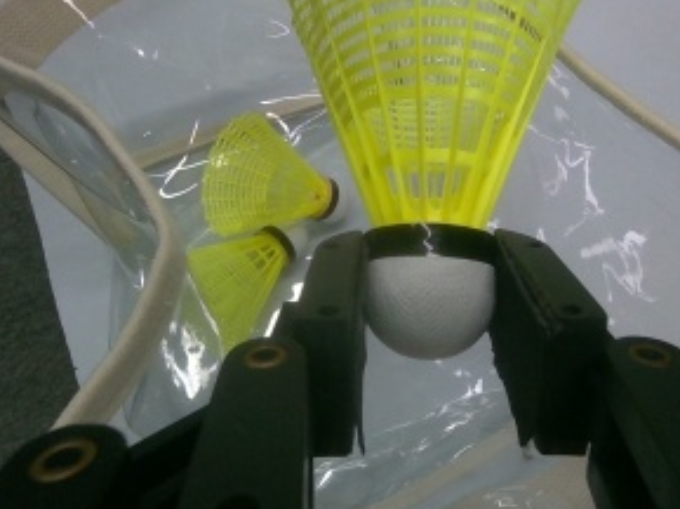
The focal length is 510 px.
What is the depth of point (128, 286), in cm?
28.7
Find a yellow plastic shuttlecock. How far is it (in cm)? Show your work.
Location: (267, 189)
Edge pixels: (259, 114), (275, 224)
Size in the image = √((275 - 259)² + (224 - 114)²) = 111 px
True size ≈ 5.9 cm
Distance from the camera = focal length · true size / size in the image = 510 · 5.9 / 111 = 27.1 cm
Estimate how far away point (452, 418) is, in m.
0.30
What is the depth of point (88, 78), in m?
0.33
